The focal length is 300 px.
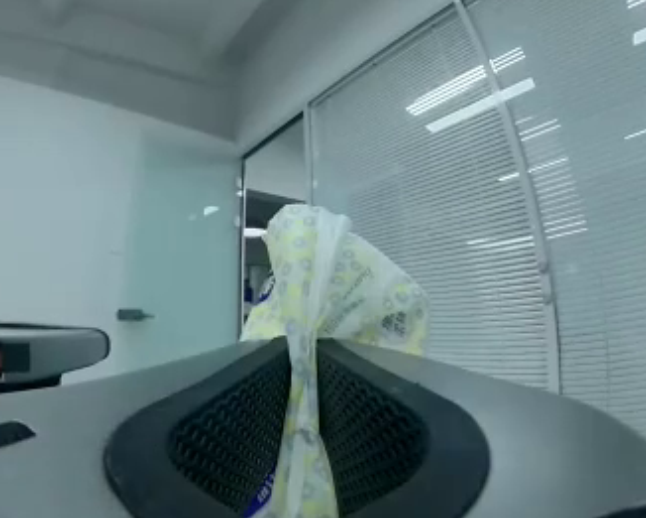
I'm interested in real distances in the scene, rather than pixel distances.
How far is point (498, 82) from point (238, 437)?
132.4cm

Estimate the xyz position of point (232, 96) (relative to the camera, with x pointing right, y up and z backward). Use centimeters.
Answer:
(-87.4, 153.8, -250.3)

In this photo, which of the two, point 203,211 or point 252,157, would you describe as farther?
point 252,157

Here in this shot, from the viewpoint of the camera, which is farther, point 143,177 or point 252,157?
point 252,157

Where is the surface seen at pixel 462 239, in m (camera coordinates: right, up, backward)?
(0.533, 0.061, -1.099)

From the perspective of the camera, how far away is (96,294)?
1.665 meters

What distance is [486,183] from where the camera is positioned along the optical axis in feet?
3.349

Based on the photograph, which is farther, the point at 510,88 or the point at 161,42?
the point at 161,42

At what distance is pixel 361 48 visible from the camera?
4.644 ft

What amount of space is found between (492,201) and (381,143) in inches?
24.40

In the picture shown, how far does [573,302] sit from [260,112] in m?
2.312

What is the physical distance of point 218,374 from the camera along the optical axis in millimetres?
84

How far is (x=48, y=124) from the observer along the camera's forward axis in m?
1.421

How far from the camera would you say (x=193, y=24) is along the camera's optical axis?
1.977 meters

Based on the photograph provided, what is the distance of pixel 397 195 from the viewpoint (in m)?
1.318

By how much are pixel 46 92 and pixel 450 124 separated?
255.9cm

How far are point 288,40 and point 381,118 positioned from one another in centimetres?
130.3

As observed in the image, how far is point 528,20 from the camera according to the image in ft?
2.640

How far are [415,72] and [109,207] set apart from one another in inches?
80.62

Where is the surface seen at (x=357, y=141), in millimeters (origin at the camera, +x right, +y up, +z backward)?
(191, 612, -1493)

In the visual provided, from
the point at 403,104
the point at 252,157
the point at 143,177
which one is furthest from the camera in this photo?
the point at 252,157

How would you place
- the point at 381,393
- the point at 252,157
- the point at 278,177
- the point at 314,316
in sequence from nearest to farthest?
the point at 381,393, the point at 314,316, the point at 252,157, the point at 278,177

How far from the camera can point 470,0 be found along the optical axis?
955mm
